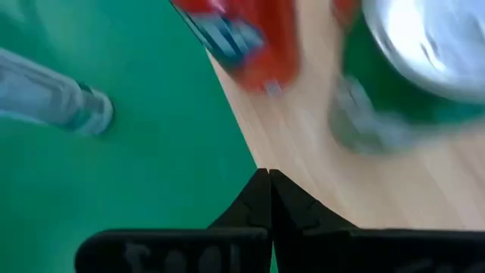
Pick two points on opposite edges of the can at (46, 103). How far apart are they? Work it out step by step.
Physical span ≈ 5.2 cm
Endpoints: (38, 123), (60, 74)
Span in the image = √((60 − 38)² + (123 − 74)²) = 54 px
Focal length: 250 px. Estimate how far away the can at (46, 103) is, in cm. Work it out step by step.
Depth = focal length × physical span / span in the image = 250 × 5.2 / 54 = 24.1 cm
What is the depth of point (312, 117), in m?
0.197
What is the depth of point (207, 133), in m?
0.268
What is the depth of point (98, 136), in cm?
30.8
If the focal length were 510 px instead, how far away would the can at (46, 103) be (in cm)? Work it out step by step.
Depth = focal length × physical span / span in the image = 510 × 5.2 / 54 = 49.1 cm
